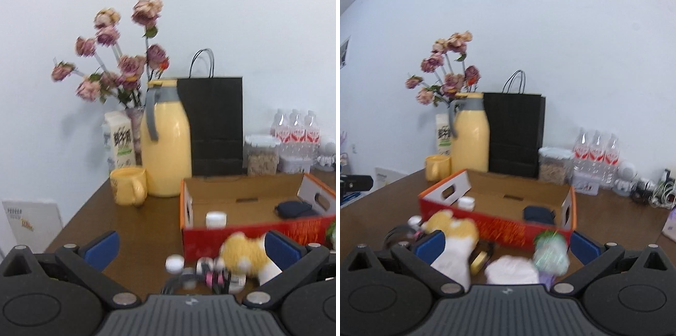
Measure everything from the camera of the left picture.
(1) Check the length of the yellow thermos jug at (x=165, y=142). Round it. Don't use digits.
Solution: thirty-one centimetres
(2) Estimate how far from the lens the yellow thermos jug at (x=165, y=142) is. Round it. Don't use digits.
Solution: fifty-eight centimetres
(3) Taking depth into account, what's the distance between the dark pouch at (x=293, y=208) and the white cap at (x=174, y=263)? Round it. Don't use digits.
Solution: twenty-eight centimetres
